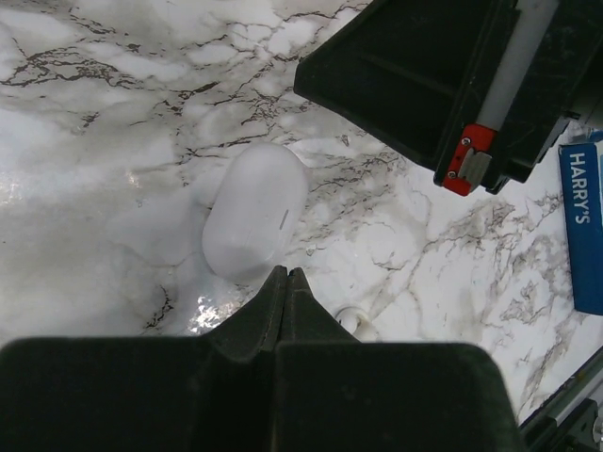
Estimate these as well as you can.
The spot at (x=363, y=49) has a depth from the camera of 133 mm.
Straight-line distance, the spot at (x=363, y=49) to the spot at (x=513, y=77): 62 mm.
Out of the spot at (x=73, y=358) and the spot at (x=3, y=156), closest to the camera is the spot at (x=73, y=358).
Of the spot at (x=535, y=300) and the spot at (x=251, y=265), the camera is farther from the spot at (x=535, y=300).
